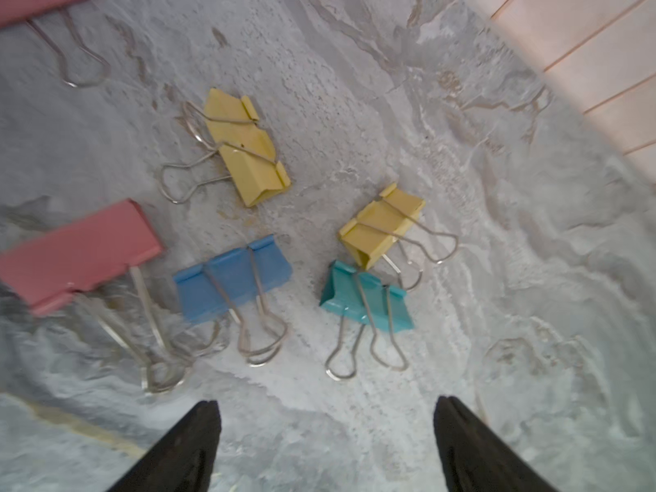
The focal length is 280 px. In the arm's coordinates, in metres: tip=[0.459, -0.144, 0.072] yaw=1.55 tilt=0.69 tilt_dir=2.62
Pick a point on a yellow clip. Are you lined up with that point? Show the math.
Yellow clip: pixel (245, 146)
Spot straight below the gripper: (289, 365)
Gap right in the picture ≈ -0.027 m
Gap up in the picture ≈ 0.102 m
Picture right, in the arm's axes = (cos(yaw), sin(yaw)) = (cos(1.55), sin(1.55)) = (0.021, 1.000)
Picture up, in the arm's axes = (-sin(yaw), cos(yaw)) = (-1.000, 0.021)
Move = gap right × picture right + gap up × picture up = -0.027 × (0.021, 1.000) + 0.102 × (-1.000, 0.021) = (-0.103, -0.025) m
Goal = tip + move = (0.459, -0.144) + (-0.103, -0.025) = (0.356, -0.169) m
Distance to move = √((-0.103)² + (-0.025)²) = 0.106 m
Lined up (within 0.02 m)? 0.106 ≥ 0.02, so no
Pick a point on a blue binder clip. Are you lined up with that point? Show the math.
Blue binder clip: pixel (231, 279)
Spot straight below the gripper: (289, 365)
Gap right in the picture ≈ -0.031 m
Gap up in the picture ≈ 0.042 m
Picture right, in the arm's axes = (cos(yaw), sin(yaw)) = (cos(1.55), sin(1.55)) = (0.021, 1.000)
Picture up, in the arm's axes = (-sin(yaw), cos(yaw)) = (-1.000, 0.021)
Move = gap right × picture right + gap up × picture up = -0.031 × (0.021, 1.000) + 0.042 × (-1.000, 0.021) = (-0.043, -0.030) m
Goal = tip + move = (0.459, -0.144) + (-0.043, -0.030) = (0.416, -0.174) m
Distance to move = √((-0.043)² + (-0.030)²) = 0.052 m
Lined up (within 0.02 m)? 0.052 ≥ 0.02, so no
